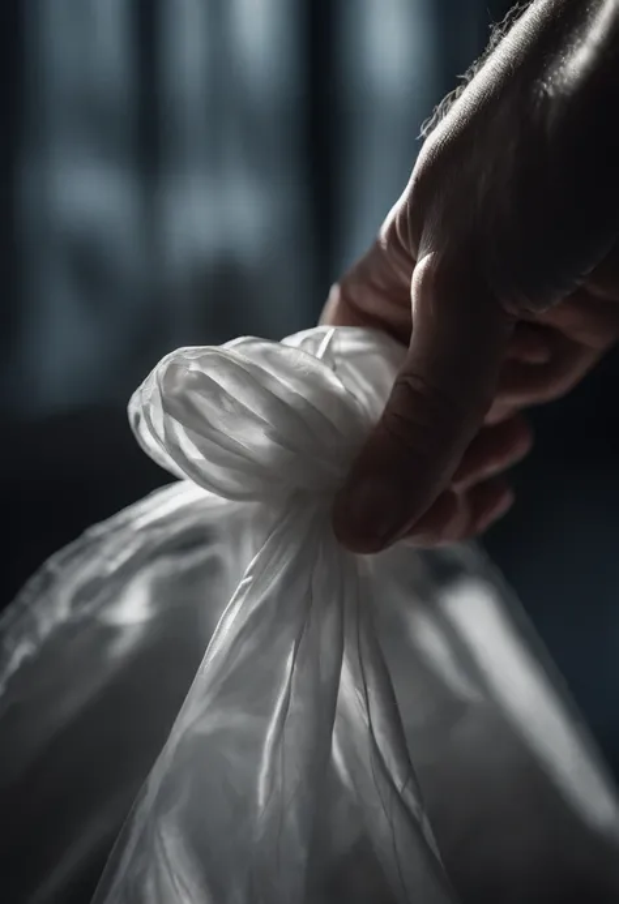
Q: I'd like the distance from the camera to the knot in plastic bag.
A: ~14.7 in
